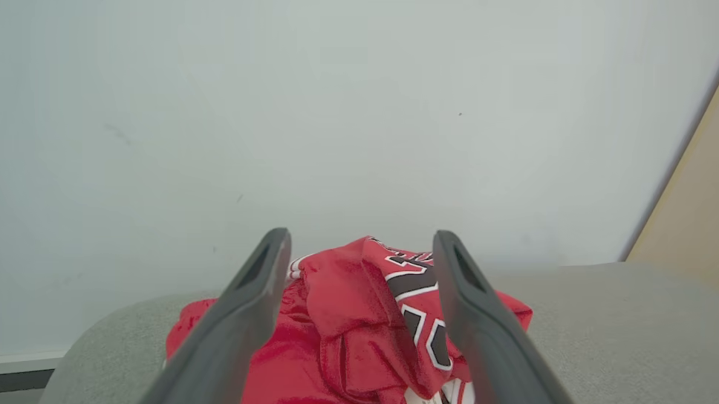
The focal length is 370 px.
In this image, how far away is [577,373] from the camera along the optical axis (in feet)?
1.04

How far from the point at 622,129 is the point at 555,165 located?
216 millimetres

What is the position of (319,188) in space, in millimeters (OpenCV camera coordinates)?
(-70, -24, 624)

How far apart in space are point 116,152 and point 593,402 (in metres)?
0.60

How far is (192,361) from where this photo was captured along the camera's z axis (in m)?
0.07

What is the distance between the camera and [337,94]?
0.57 metres

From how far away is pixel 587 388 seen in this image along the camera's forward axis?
11.79 inches

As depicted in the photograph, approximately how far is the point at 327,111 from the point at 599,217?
867 millimetres

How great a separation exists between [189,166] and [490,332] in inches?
21.15

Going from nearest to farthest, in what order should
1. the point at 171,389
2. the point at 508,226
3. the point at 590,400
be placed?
the point at 171,389 < the point at 590,400 < the point at 508,226

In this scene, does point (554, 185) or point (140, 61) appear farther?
point (554, 185)

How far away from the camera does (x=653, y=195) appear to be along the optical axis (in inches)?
42.20

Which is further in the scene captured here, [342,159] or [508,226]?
[508,226]

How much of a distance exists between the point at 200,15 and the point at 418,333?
46.3 centimetres

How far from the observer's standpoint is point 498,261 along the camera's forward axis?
892 millimetres

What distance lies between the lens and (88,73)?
0.44 metres

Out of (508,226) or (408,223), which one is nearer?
(408,223)

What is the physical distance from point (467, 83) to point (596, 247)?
2.477ft

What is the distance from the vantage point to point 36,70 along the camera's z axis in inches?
16.40

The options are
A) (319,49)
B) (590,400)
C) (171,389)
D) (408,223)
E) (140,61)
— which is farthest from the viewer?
(408,223)

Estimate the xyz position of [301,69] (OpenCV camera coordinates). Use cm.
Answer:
(-8.5, -19.2, 53.3)

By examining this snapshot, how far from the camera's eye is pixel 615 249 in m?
1.12

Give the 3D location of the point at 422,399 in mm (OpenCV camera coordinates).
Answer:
(40, 129, 228)
